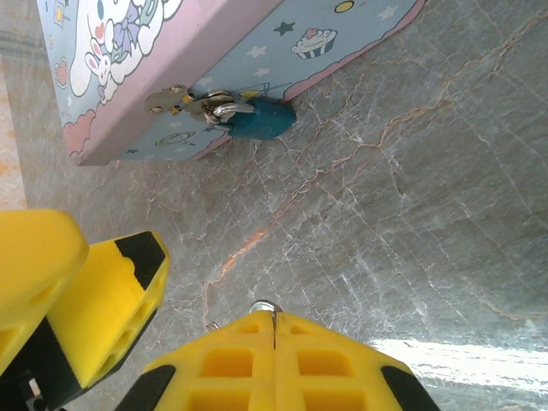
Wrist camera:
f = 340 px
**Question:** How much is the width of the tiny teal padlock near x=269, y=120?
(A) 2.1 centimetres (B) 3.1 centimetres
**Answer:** (B) 3.1 centimetres

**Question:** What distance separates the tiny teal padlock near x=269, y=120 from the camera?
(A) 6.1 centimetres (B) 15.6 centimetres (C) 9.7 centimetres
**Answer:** (B) 15.6 centimetres

